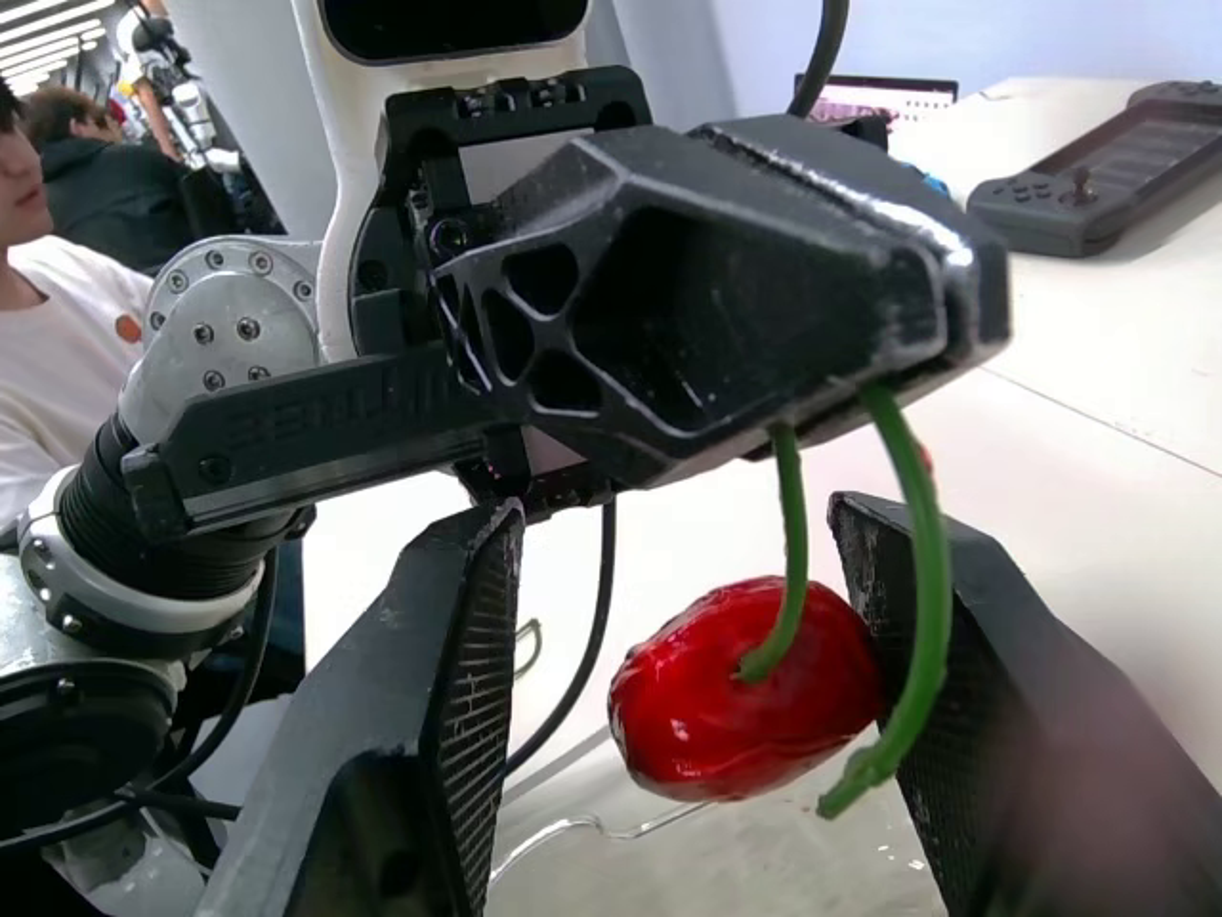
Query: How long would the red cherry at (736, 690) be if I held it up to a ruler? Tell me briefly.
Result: I'd guess 1.2 inches.
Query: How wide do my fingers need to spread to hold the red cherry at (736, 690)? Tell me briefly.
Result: Close to 0.8 inches.
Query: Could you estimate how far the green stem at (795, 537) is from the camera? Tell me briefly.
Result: Approximately 3.0 inches.
